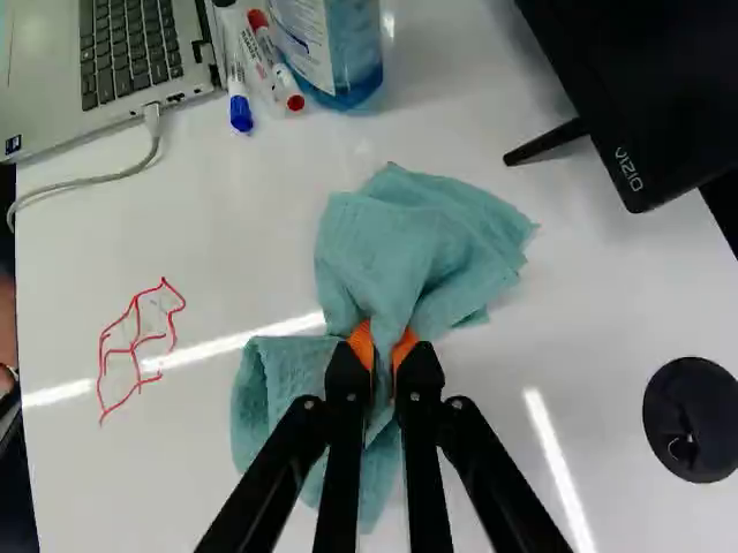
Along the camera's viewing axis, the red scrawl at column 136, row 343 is 21.8 centimeters out.
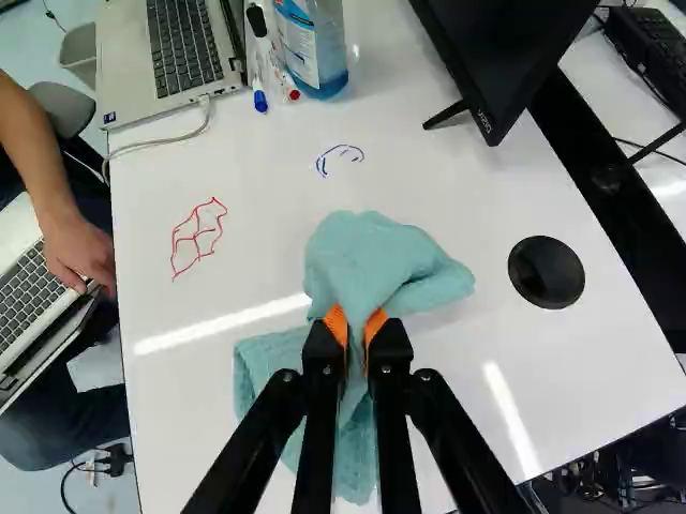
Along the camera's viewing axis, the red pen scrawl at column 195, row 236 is 32.9 centimeters out.
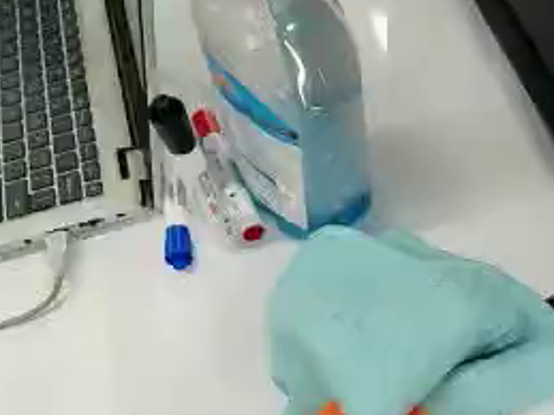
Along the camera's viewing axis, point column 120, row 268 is 36.7 centimeters out.
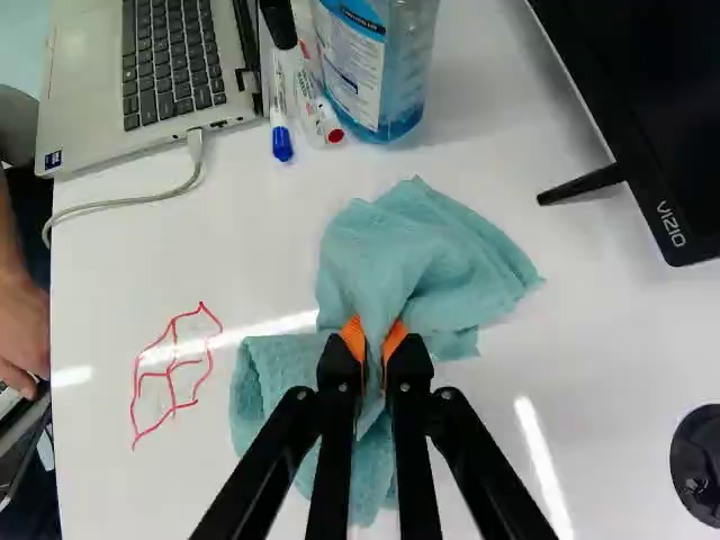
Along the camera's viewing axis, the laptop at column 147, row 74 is 26.5 centimeters out.
